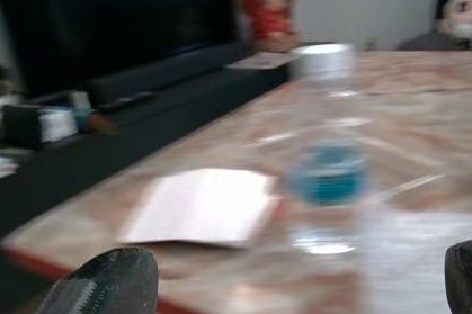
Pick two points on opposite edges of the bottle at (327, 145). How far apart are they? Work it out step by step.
True span ~ 13.6 cm
Opposite edges: (327, 45), (327, 254)
Apparent span = 254 - 45 = 209 px
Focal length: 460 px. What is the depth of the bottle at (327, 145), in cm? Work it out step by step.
Depth = focal length * true span / apparent span = 460 * 13.6 / 209 = 29.9 cm
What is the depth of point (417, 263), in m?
0.277
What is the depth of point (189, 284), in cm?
31.0
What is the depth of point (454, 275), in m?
0.099
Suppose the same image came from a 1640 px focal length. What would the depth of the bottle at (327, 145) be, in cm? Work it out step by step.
Depth = focal length * true span / apparent span = 1640 * 13.6 / 209 = 106.7 cm
